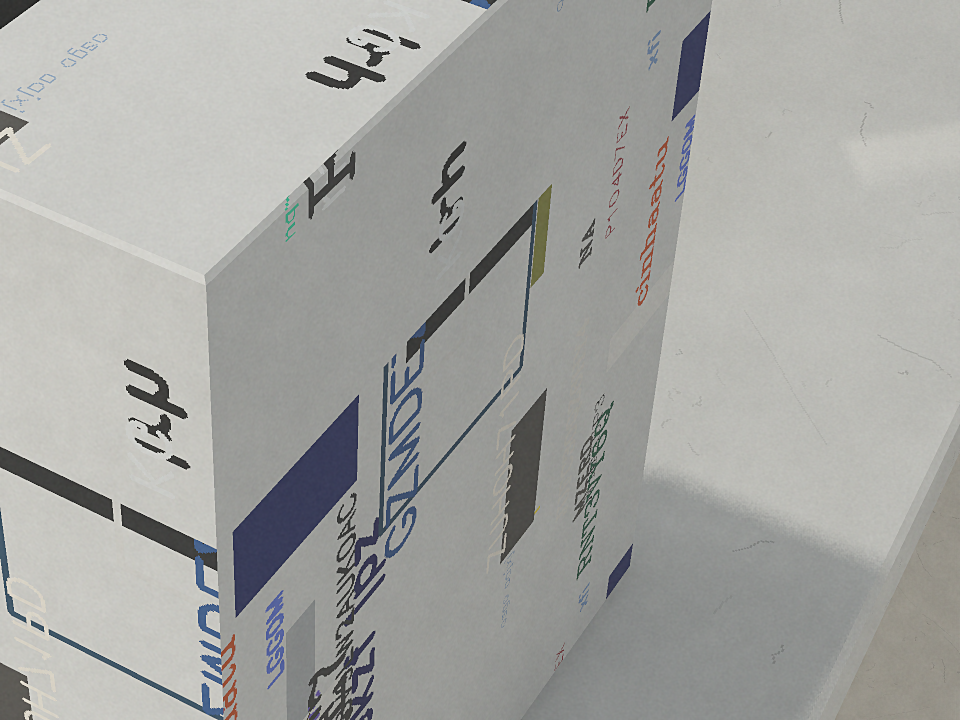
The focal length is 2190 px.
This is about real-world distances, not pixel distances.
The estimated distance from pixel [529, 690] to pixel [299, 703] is 131 millimeters.
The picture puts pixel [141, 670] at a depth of 335 millimeters.
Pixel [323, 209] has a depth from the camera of 296 millimeters.
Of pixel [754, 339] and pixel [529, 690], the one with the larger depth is pixel [754, 339].
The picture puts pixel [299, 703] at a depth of 357 millimeters.
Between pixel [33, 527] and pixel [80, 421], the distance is 30 millimeters.
